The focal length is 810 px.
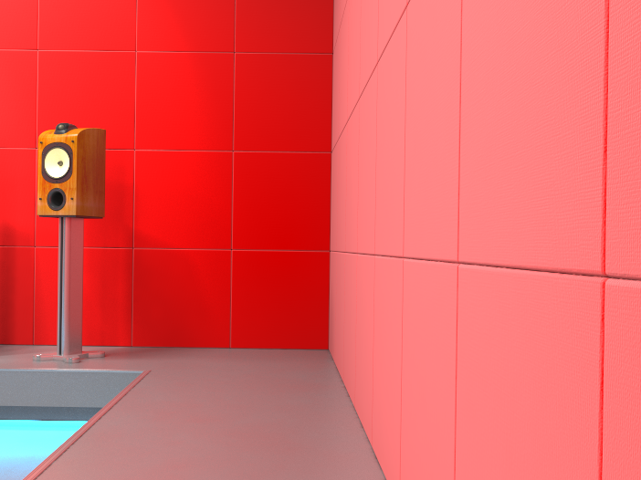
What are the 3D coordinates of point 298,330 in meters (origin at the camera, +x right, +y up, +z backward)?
(-0.11, -0.46, -4.09)

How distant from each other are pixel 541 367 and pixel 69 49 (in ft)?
12.4

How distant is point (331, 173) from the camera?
411cm

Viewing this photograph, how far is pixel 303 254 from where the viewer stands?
4.10 meters

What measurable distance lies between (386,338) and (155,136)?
2548 millimetres

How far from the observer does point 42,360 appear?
3.51 metres

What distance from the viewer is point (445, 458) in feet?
3.85

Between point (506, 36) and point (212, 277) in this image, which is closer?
point (506, 36)

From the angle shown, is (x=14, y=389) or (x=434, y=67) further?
(x=14, y=389)

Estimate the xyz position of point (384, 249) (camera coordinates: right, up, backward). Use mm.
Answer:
(150, -22, -1901)

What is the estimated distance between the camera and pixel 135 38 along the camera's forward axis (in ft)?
13.4

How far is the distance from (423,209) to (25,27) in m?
3.30

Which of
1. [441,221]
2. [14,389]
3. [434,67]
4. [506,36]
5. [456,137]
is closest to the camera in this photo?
[506,36]

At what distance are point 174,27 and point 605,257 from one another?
3.76 meters

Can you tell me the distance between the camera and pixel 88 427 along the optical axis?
88.1 inches

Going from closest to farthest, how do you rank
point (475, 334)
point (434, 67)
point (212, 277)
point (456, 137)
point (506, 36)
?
1. point (506, 36)
2. point (475, 334)
3. point (456, 137)
4. point (434, 67)
5. point (212, 277)

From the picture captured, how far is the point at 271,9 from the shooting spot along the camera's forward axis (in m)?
4.10

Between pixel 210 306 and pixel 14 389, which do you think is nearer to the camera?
pixel 14 389

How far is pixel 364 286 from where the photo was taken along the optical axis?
2.35 metres

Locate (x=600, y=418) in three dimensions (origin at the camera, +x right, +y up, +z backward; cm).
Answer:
(21, -13, -61)

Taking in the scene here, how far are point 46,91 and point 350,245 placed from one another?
2.05 m

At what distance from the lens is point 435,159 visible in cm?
129

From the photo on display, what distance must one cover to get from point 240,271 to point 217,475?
7.57 ft
